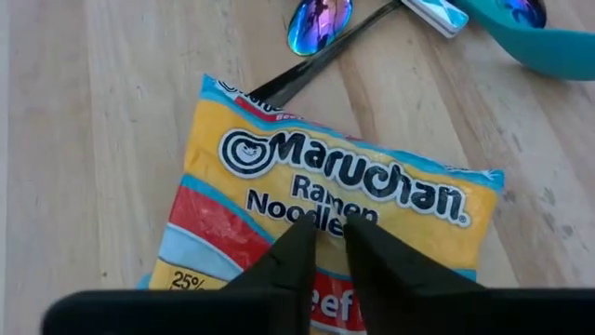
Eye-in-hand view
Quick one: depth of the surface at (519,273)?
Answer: 5.5 in, roughly.
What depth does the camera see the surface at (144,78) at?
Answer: The camera is 7.0 in from the surface at (144,78).
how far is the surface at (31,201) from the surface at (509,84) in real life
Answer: Around 10.5 in.
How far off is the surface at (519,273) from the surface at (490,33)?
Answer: Close to 4.8 in.
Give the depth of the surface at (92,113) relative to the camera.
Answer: The depth is 6.8 in.
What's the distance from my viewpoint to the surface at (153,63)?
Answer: 7.1 in or so.
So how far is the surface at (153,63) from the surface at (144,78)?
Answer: Straight line: 0.4 in.
